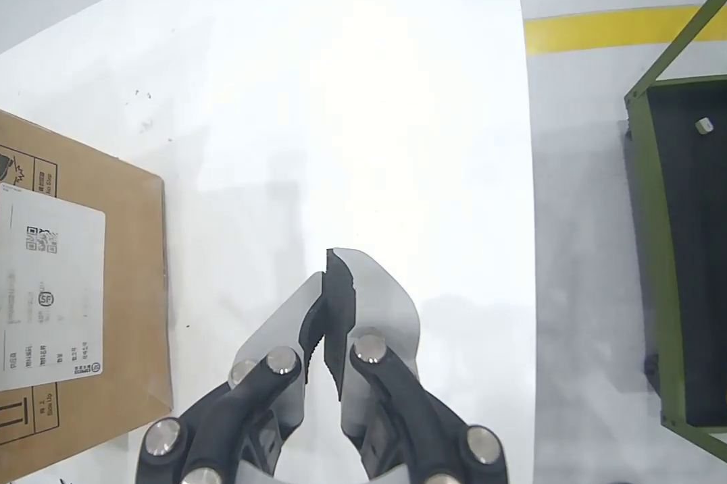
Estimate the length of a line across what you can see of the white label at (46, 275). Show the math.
Actual size ≈ 13.0 cm
Endpoints: (44, 383), (48, 196)
Apparent size = √((48 − 44)² + (383 − 196)²) = 187 px
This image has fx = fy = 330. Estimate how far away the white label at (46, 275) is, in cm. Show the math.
Depth = focal length × actual size / apparent size = 330 × 13.0 / 187 = 22.9 cm
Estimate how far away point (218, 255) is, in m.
0.300
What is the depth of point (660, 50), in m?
0.665
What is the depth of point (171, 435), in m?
0.070
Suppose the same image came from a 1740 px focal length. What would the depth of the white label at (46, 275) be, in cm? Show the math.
Depth = focal length × actual size / apparent size = 1740 × 13.0 / 187 = 121.0 cm
